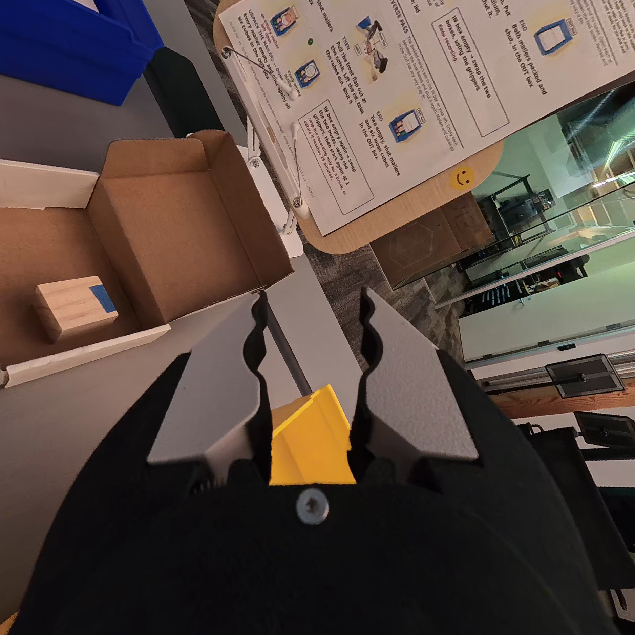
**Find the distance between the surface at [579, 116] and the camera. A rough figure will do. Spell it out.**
Four hundred twenty-one centimetres

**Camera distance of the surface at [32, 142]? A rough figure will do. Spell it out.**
Twenty-six centimetres

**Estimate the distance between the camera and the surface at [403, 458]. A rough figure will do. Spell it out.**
Seven centimetres

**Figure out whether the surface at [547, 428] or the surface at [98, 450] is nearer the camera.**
The surface at [98, 450]

